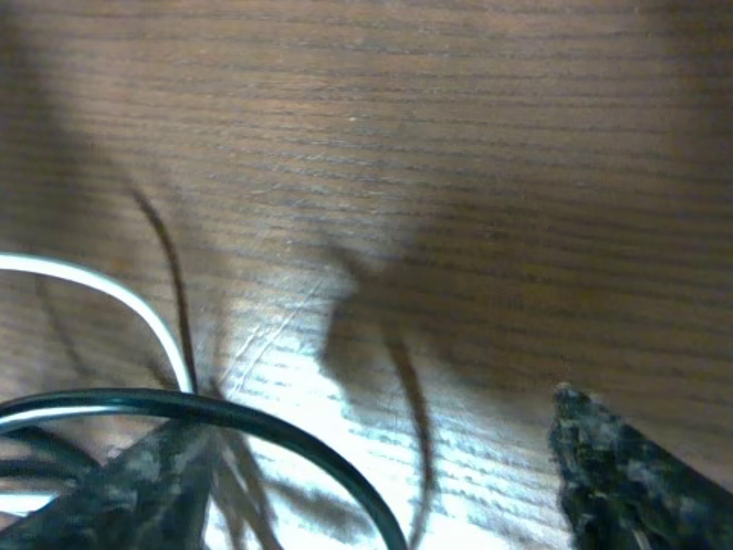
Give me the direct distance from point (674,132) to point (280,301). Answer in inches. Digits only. 4.0
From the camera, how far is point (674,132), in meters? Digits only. 0.107
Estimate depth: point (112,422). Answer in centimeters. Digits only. 14.5
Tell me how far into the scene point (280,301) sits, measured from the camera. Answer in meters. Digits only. 0.132
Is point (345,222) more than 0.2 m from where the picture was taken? nope
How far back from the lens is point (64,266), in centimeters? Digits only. 14.8
